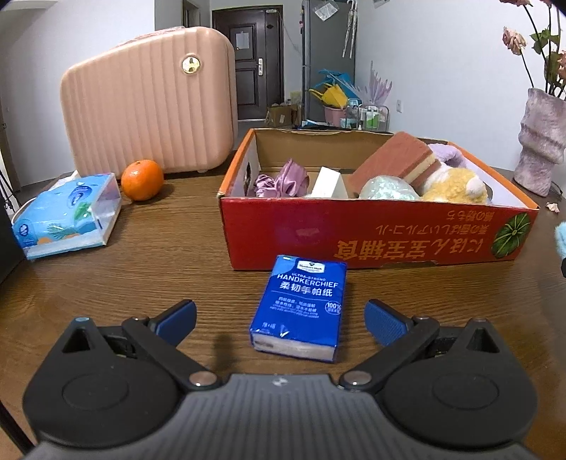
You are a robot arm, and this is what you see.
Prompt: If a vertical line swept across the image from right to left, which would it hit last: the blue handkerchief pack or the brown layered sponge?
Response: the blue handkerchief pack

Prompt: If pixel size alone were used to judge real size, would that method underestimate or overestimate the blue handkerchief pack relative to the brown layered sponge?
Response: overestimate

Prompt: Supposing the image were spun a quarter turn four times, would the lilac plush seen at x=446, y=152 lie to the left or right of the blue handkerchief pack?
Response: right

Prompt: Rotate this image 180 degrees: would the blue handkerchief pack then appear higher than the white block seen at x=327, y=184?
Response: yes

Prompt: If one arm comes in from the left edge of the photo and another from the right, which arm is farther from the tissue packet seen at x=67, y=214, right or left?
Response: right

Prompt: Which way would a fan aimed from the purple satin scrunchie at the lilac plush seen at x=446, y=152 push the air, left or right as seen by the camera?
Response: right

